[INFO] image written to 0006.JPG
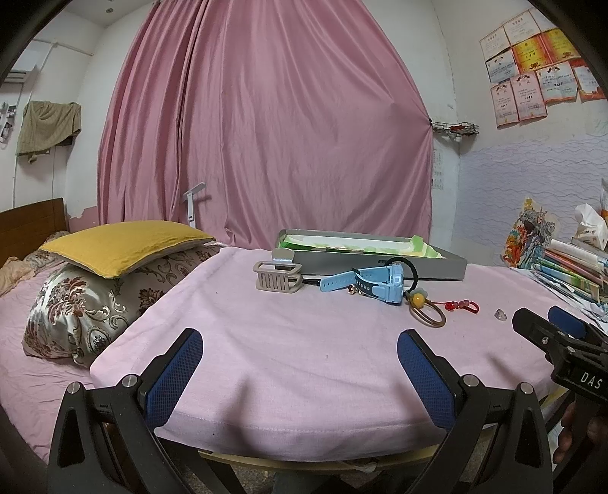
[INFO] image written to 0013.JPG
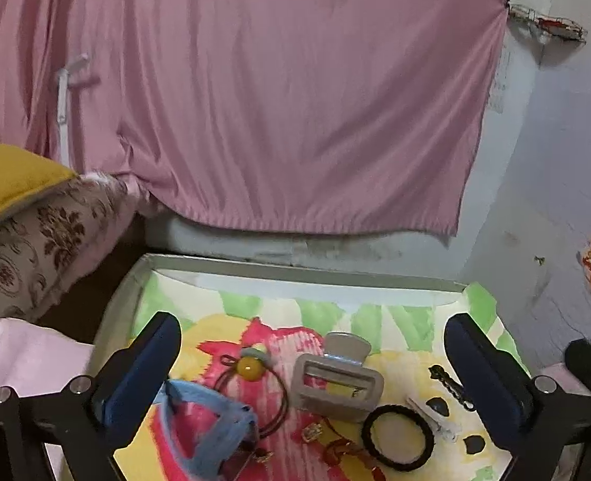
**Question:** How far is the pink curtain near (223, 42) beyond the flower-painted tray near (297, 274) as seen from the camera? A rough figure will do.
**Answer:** About 56cm

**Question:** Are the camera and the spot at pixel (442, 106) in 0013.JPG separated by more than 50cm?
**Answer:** Yes

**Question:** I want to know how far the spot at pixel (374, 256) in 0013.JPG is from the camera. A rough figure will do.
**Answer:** About 131cm

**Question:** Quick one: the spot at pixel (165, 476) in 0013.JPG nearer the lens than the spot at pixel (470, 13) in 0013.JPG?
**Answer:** Yes

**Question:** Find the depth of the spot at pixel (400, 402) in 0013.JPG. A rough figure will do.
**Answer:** About 22cm

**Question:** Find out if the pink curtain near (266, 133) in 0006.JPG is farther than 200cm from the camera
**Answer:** No

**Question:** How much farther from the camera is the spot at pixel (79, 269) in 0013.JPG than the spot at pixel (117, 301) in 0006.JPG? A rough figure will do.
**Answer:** 20cm

